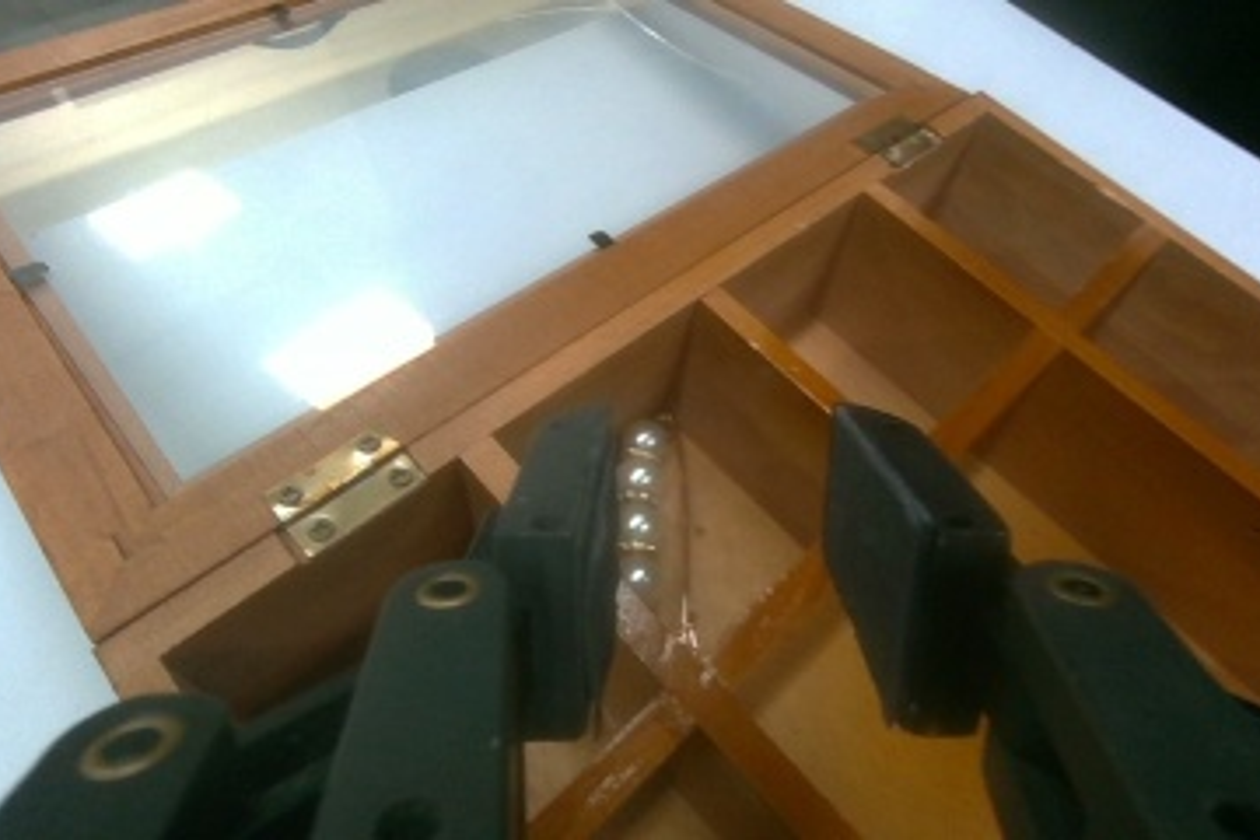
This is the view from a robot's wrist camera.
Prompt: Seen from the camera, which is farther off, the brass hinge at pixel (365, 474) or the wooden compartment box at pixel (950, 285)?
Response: The more distant is the wooden compartment box.

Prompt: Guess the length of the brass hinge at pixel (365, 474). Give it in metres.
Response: I'd say 0.023 metres.

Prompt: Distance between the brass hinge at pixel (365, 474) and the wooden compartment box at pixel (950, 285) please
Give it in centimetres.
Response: Just about 14.7 centimetres.

